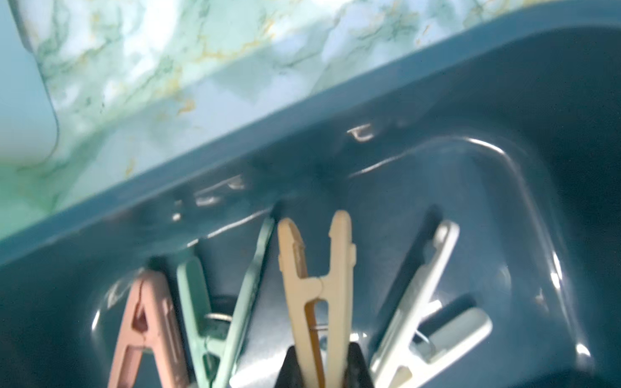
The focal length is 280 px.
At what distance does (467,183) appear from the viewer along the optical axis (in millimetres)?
119

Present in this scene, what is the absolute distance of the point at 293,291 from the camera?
8.3 centimetres

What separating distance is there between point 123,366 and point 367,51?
0.169 m

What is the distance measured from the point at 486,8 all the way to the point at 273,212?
0.397ft

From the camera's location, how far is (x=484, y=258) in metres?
0.122

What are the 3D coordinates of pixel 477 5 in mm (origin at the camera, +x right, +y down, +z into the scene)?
(70, -74, 121)

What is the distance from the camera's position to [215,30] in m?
0.127

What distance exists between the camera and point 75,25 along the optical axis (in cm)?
12.9

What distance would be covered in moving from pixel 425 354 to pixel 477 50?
10.9cm

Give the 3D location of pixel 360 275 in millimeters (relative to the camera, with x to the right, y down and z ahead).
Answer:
(23, 34, 124)

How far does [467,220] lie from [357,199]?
47 mm

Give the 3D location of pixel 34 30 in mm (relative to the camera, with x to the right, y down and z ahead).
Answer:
(-125, -69, 129)

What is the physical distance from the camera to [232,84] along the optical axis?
0.128 metres

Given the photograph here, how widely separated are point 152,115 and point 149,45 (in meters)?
0.029

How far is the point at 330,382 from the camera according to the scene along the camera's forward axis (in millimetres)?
75

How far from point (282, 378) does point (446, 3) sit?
146 mm

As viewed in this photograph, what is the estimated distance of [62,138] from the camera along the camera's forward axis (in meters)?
0.132

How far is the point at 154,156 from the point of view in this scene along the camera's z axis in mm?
131
